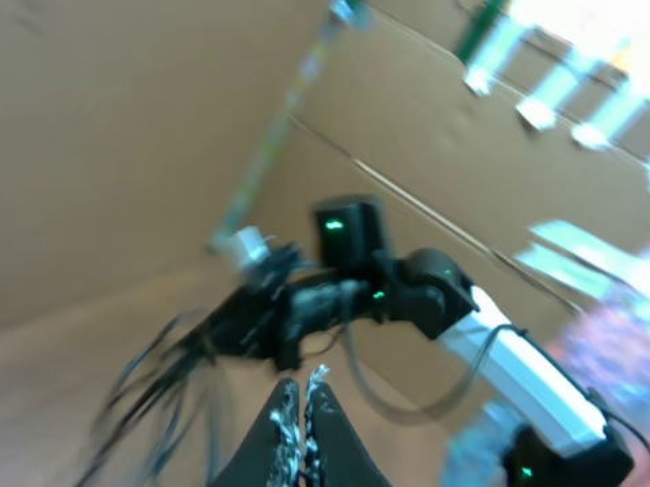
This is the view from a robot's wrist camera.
[INFO] further back: the spot at pixel column 420, row 375 or the spot at pixel column 73, row 364: the spot at pixel column 420, row 375
[INFO] farther-by the spot at pixel column 322, row 38 vs the spot at pixel column 133, row 22: 17.4 inches
[INFO] depth at the spot at pixel column 194, row 283: 43.8 inches
[INFO] the spot at pixel column 581, row 232/the spot at pixel column 432, row 395 farther from lens: the spot at pixel column 432, row 395
